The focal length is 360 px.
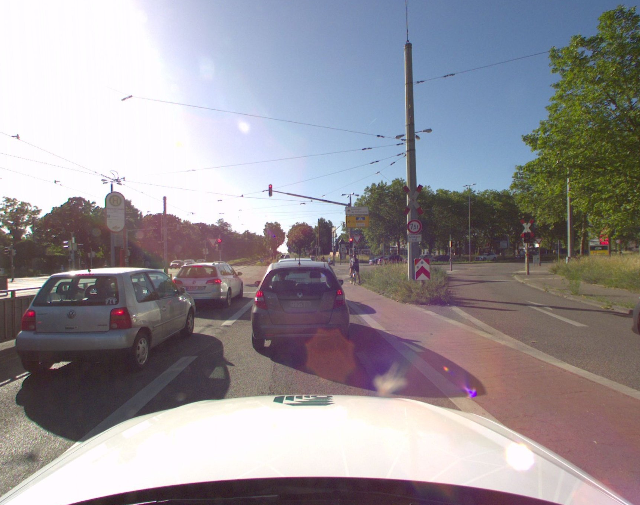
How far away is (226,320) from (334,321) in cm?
422

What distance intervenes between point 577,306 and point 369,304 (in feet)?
20.7

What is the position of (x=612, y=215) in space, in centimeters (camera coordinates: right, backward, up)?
(1770, -2326, 220)

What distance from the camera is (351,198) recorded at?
64.5m

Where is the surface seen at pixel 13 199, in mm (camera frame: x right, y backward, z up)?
(-53223, -59491, 9157)

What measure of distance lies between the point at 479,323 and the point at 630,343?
2592 millimetres

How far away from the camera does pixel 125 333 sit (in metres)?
4.63

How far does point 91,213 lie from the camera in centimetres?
7243

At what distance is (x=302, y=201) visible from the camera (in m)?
24.7

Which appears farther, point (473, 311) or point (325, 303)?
point (473, 311)

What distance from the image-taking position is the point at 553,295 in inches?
572

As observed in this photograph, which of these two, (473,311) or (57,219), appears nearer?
(473,311)

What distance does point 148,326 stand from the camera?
5.20 m

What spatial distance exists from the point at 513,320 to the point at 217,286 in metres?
8.12

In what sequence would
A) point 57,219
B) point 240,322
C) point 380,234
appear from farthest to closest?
point 380,234 → point 57,219 → point 240,322

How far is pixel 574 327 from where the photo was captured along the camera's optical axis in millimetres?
8133

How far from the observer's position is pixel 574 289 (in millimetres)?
14109

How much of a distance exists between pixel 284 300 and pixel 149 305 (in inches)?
80.5

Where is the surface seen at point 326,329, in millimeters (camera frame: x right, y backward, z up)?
(85, -5814, -1222)

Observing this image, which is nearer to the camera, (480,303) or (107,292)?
(107,292)

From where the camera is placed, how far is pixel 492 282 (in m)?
21.4

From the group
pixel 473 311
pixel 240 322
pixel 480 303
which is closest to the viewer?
pixel 240 322

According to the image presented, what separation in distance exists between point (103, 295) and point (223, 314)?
4.58 meters
